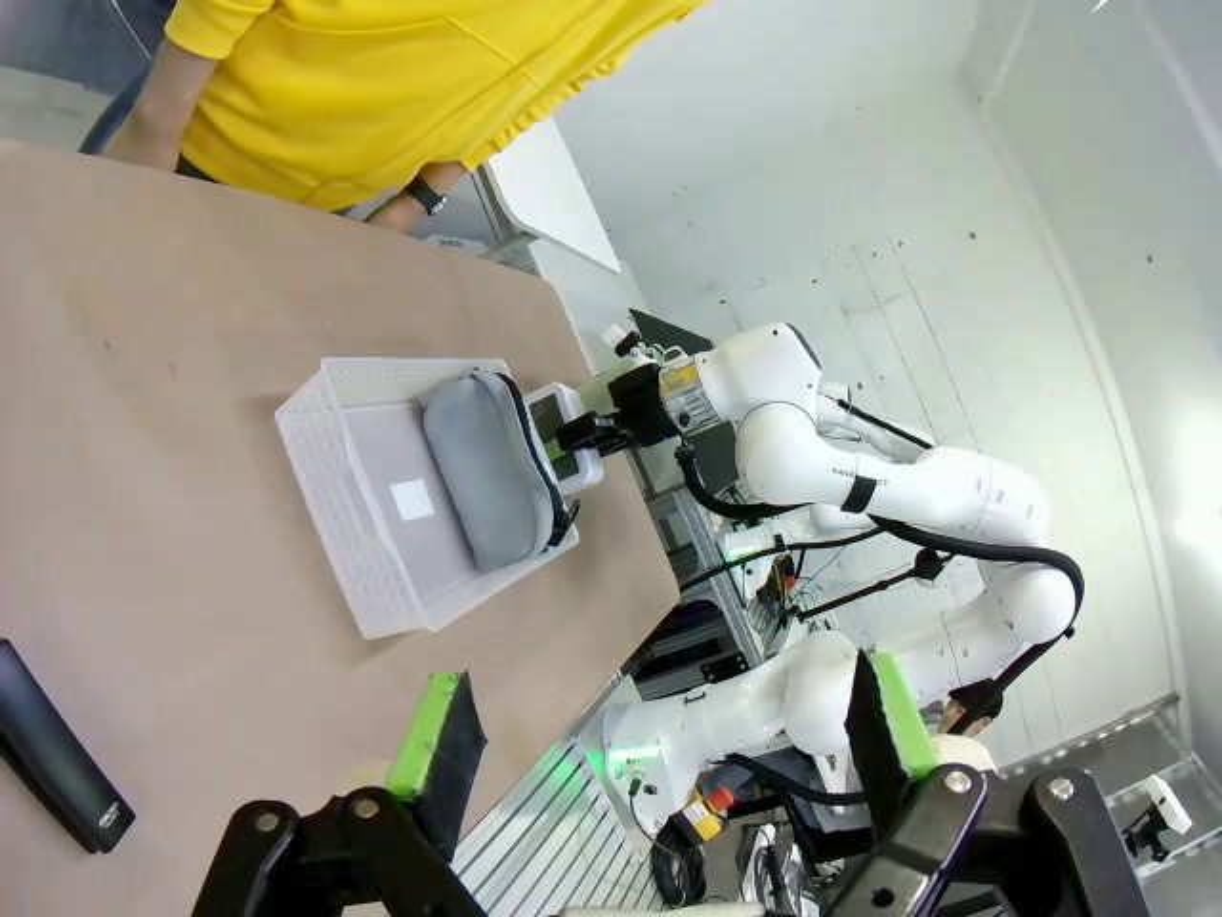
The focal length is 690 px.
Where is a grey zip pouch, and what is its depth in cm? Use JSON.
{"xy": [487, 469], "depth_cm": 65.3}
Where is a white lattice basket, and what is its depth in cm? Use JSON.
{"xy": [363, 526], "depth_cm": 47.6}
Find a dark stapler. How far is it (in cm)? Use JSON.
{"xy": [58, 755], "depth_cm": 22.5}
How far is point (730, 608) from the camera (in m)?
1.817
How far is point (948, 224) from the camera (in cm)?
270.2
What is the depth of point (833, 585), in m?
2.851
